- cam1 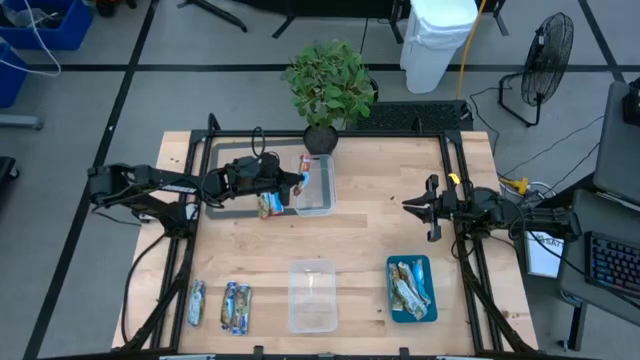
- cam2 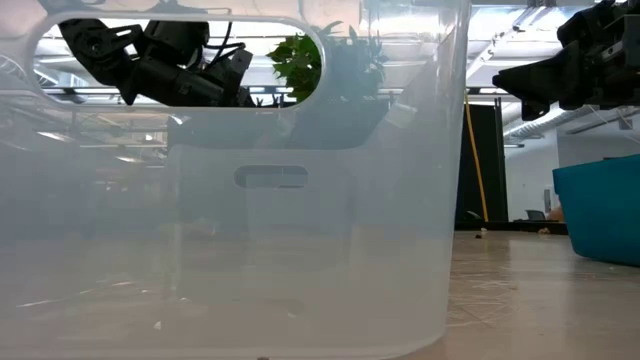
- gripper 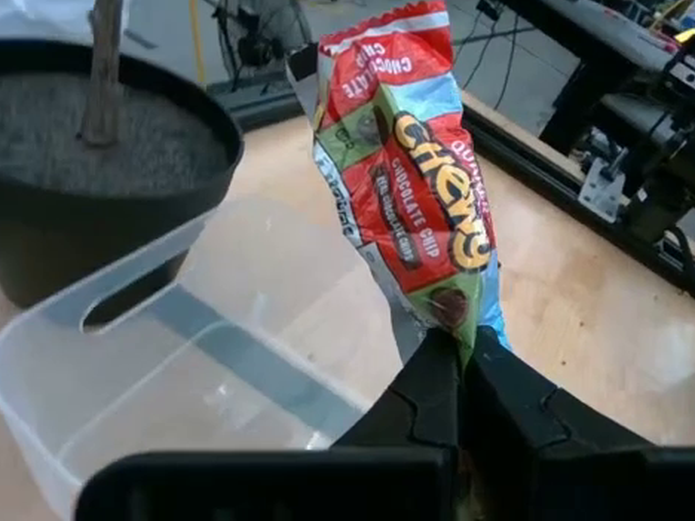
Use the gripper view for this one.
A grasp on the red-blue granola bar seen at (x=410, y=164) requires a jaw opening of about 3.0 centimetres.
